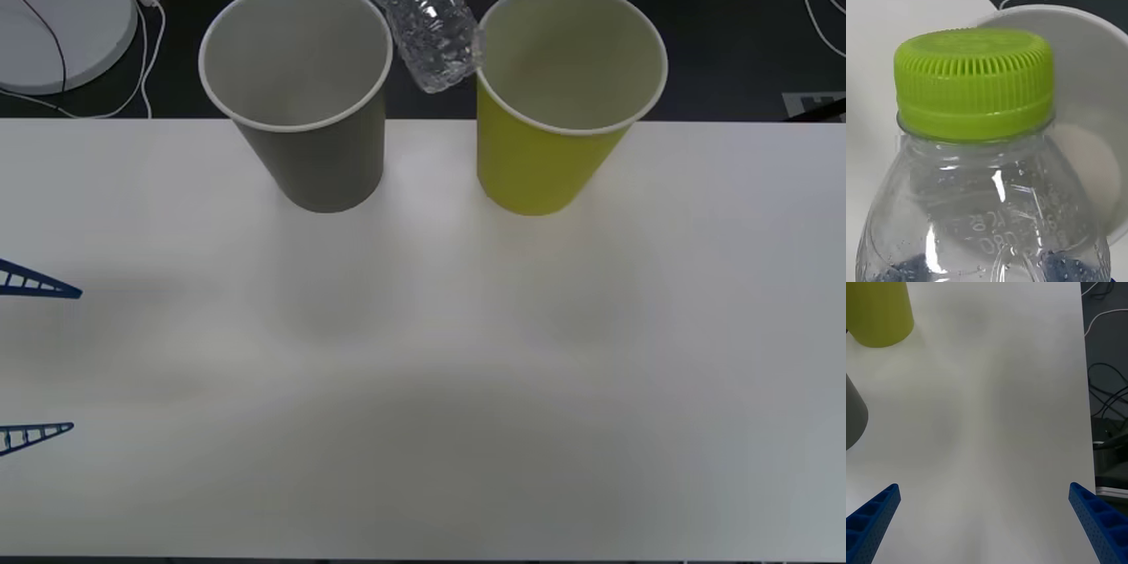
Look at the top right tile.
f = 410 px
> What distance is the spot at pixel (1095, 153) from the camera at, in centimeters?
about 50.7 cm
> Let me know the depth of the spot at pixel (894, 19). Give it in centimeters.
about 66.9 cm
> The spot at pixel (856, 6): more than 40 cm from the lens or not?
yes
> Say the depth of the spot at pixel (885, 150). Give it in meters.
about 0.606 m
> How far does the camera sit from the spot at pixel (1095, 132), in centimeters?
about 50.6 cm
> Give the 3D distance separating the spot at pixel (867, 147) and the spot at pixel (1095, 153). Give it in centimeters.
about 33.0 cm
